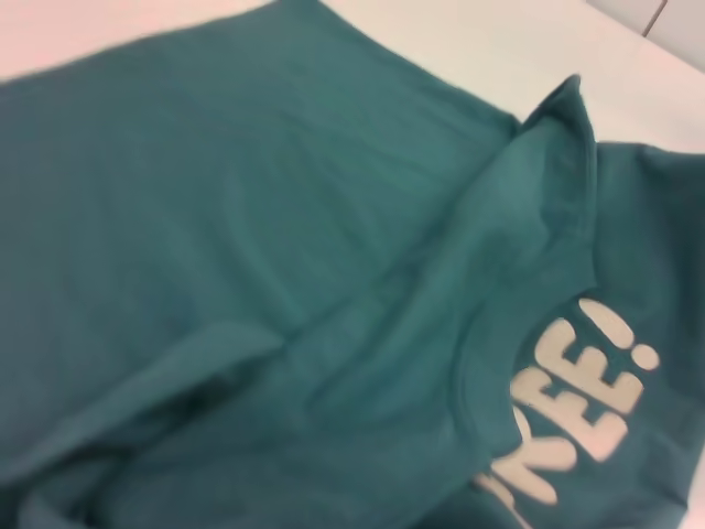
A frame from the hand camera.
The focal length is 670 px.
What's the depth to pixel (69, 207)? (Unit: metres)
0.342 m
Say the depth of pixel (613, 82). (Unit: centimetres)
68.2 cm
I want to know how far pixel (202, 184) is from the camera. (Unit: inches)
15.0 in
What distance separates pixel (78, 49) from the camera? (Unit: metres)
0.443 m
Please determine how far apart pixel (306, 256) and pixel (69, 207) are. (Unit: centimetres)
12.2 cm
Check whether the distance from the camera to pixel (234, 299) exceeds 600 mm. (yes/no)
no
